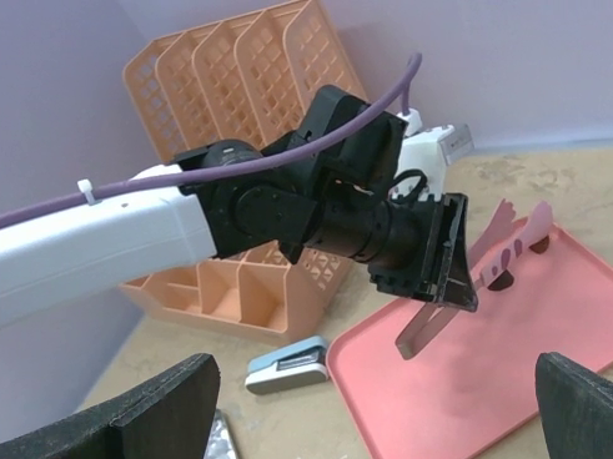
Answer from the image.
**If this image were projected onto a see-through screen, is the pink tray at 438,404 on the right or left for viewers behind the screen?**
left

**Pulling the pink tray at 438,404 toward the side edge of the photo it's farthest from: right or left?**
left

